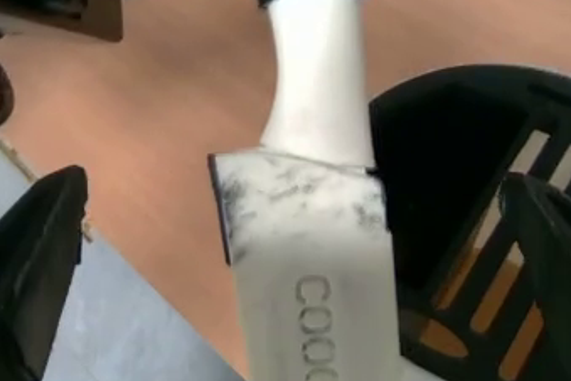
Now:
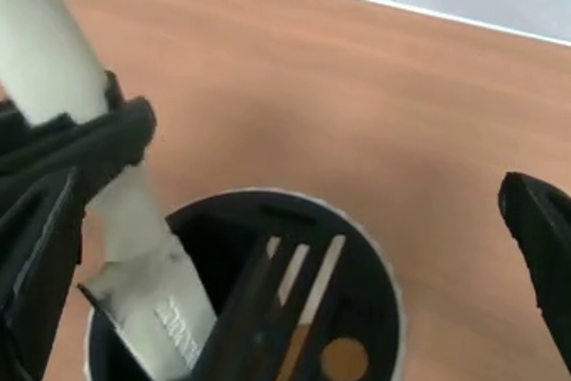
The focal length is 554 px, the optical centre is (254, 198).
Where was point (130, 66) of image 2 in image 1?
out of view
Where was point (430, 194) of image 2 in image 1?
out of view
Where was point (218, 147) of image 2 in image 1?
[391, 44]
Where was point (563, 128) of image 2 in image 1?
out of view
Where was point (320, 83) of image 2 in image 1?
out of view
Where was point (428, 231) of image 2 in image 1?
out of view
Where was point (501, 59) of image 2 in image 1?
out of view
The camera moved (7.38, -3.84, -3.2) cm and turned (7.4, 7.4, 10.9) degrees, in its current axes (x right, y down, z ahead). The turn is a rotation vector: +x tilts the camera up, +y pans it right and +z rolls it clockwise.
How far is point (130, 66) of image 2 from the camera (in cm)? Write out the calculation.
In image 1: out of view, so can't triangulate
Depth by eye ≈ 66.9 cm
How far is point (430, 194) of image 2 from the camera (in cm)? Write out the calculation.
In image 1: out of view, so can't triangulate
Depth by eye ≈ 49.3 cm
